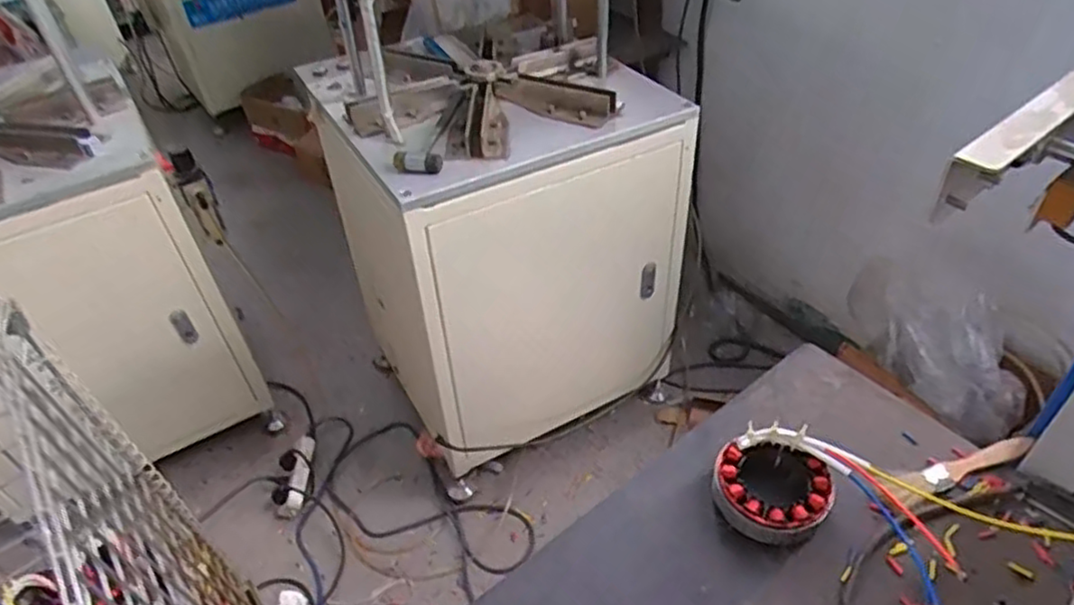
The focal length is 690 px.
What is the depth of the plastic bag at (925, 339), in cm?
123.7
